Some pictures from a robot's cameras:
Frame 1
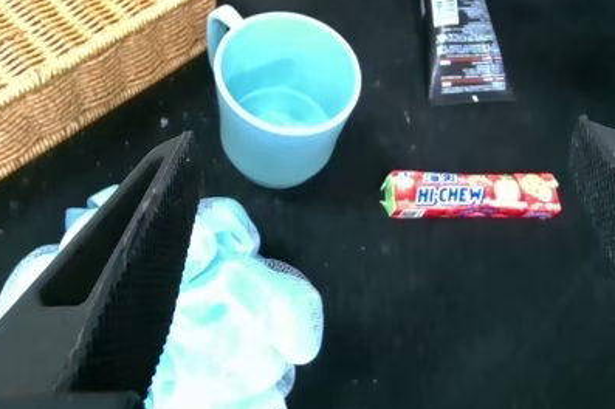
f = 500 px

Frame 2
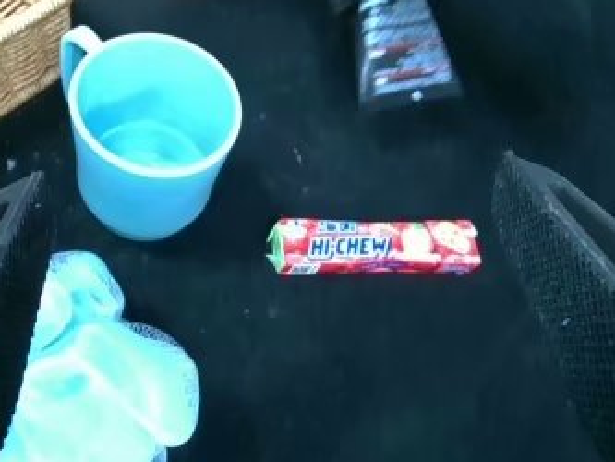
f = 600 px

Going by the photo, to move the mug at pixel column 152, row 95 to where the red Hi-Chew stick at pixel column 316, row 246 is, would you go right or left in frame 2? right
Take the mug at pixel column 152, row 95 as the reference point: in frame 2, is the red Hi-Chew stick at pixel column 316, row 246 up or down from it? down
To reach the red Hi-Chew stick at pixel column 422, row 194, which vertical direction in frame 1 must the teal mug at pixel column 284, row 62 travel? down
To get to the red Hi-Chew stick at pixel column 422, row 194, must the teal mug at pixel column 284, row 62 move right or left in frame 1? right
